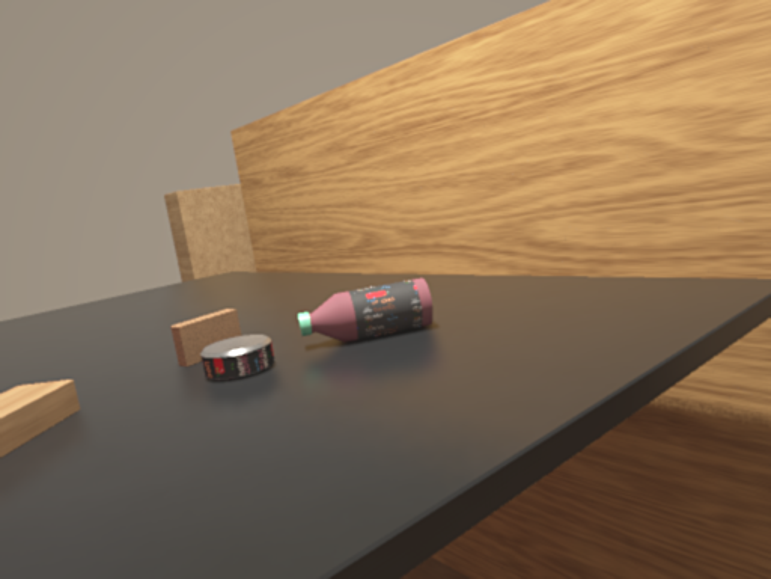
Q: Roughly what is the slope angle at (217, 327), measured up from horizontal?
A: 90°
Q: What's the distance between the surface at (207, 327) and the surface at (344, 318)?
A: 20.0 cm
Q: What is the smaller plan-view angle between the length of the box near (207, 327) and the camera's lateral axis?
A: 53°
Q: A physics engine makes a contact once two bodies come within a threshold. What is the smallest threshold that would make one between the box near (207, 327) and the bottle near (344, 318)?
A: 11.3 cm
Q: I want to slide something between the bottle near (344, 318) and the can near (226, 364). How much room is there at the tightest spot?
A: 4.5 cm
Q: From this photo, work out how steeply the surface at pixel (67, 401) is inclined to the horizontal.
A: 90°
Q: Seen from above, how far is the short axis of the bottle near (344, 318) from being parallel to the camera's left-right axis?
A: 79°
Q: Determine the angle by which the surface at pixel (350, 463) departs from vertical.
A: 90°
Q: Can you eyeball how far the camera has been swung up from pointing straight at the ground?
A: 81°
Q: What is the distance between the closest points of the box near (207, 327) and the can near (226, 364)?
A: 6.3 cm
